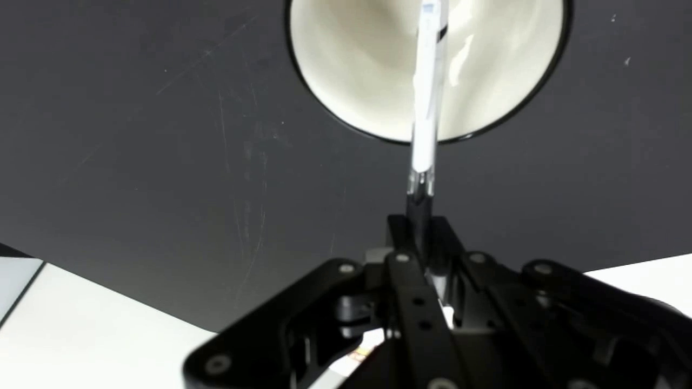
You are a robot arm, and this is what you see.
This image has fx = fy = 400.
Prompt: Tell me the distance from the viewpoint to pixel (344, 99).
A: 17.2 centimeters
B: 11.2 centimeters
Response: A

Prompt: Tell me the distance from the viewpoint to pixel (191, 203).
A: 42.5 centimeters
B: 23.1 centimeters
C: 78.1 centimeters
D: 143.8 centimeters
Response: A

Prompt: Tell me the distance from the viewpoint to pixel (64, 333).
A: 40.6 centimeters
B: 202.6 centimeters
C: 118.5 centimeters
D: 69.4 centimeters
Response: C

